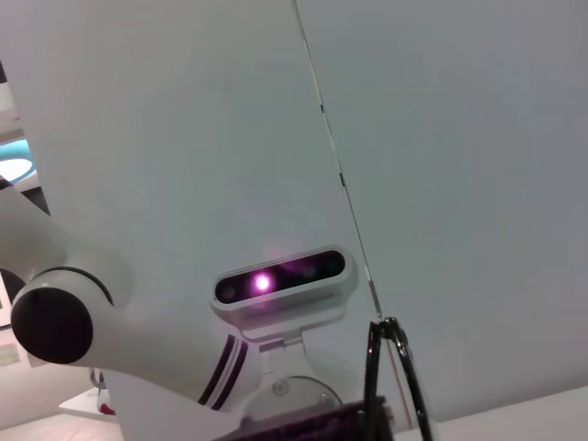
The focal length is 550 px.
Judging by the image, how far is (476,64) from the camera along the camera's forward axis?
0.72m

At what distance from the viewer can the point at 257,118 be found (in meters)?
0.72

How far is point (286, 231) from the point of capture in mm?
735

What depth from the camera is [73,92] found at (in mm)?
714

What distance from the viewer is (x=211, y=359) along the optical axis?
442 mm

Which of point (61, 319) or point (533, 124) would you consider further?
point (533, 124)

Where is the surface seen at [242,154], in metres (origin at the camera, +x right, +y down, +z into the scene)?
(-0.076, -0.088, 0.725)

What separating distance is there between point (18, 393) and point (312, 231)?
2.26 metres

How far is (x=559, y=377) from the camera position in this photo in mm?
759

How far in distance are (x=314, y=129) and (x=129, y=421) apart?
46.0 cm

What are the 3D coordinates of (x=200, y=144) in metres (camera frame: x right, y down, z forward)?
(-0.129, -0.100, 0.724)

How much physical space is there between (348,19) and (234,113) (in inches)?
7.35

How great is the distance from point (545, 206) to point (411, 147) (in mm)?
193

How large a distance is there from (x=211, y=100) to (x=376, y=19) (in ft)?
0.76

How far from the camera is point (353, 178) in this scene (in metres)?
0.73

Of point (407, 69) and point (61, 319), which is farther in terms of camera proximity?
point (407, 69)

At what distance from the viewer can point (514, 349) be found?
2.477 feet

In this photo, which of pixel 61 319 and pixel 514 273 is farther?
pixel 514 273

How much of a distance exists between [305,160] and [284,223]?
0.09 m

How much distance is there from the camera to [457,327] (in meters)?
0.75

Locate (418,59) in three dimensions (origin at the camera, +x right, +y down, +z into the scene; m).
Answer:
(0.151, -0.208, 0.716)
